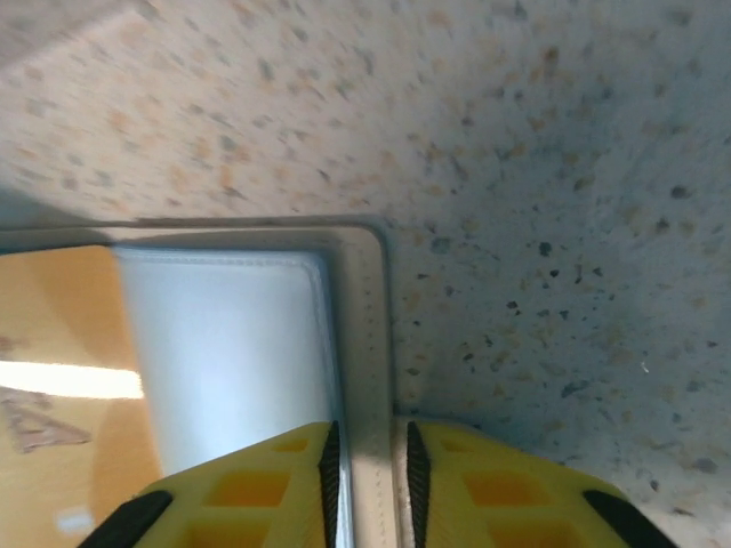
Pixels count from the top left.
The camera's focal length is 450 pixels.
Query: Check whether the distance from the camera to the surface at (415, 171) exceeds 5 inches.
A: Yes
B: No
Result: B: No
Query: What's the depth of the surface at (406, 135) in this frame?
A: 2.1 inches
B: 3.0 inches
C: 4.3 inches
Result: B: 3.0 inches
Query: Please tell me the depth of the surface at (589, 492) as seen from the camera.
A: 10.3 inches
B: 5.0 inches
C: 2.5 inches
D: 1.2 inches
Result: C: 2.5 inches
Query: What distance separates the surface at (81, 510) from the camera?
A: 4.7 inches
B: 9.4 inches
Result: A: 4.7 inches
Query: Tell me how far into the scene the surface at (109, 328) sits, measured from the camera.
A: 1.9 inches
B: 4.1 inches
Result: B: 4.1 inches
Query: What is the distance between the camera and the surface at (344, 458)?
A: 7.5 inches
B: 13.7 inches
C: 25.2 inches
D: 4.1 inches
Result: D: 4.1 inches
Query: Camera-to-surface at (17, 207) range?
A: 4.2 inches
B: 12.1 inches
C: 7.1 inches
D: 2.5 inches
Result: A: 4.2 inches
